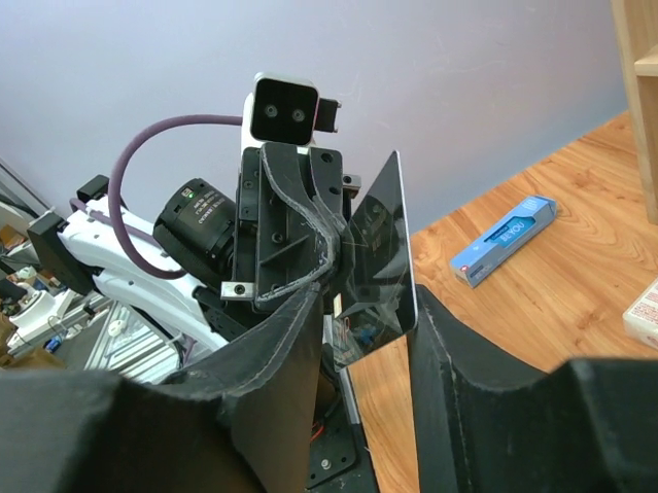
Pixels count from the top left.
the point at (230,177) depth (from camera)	0.708 metres
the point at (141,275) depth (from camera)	0.475 metres
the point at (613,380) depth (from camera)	0.031 metres
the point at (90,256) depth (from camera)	0.479 metres
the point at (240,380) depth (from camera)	0.073 metres
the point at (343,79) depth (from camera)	0.663 metres
